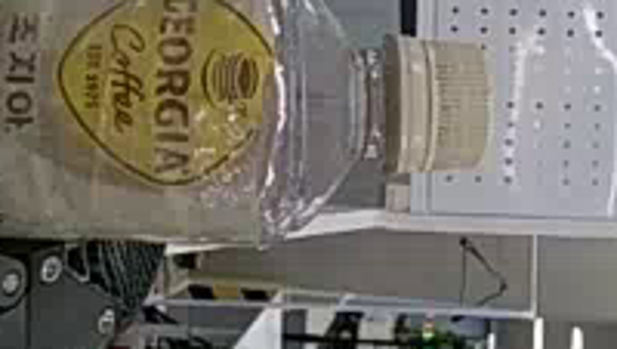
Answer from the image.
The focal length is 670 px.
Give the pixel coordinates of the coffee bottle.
column 100, row 100
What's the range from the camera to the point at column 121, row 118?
123 millimetres
